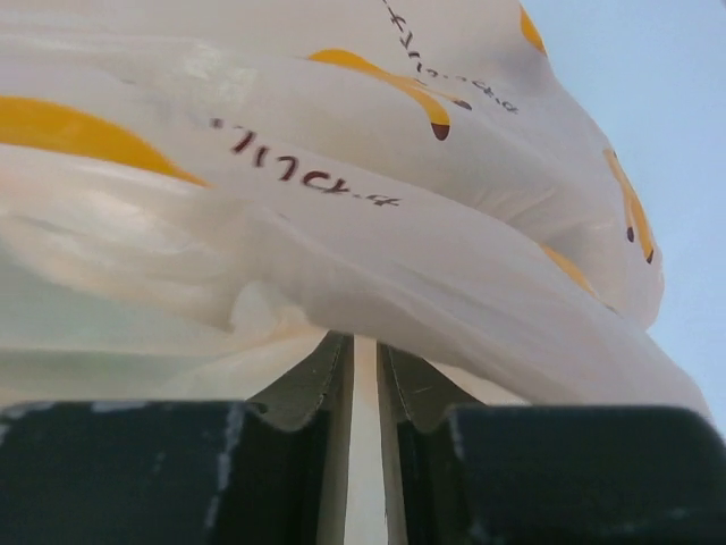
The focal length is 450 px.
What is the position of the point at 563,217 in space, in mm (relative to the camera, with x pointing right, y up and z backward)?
(85, 25, -192)

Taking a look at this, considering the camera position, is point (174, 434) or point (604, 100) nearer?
point (174, 434)

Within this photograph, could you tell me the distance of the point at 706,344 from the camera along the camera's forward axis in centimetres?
31.8

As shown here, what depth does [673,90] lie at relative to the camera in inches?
11.41

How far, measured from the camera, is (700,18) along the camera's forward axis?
28.9 cm

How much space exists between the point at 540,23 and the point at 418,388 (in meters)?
0.27

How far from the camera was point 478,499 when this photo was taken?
32 mm

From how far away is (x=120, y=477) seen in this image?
0.103 ft

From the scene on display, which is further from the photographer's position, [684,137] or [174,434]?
[684,137]

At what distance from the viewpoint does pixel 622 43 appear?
0.28m

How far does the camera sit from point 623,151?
11.28 inches

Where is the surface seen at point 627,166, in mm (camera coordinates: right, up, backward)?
(170, 72, -288)

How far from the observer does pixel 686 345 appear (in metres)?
0.31

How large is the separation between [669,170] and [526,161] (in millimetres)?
179

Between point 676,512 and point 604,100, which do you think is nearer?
point 676,512

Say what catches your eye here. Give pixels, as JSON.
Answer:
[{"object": "bag", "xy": [342, 227]}]

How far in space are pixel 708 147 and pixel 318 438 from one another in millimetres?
355

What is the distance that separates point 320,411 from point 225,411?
0.04 m
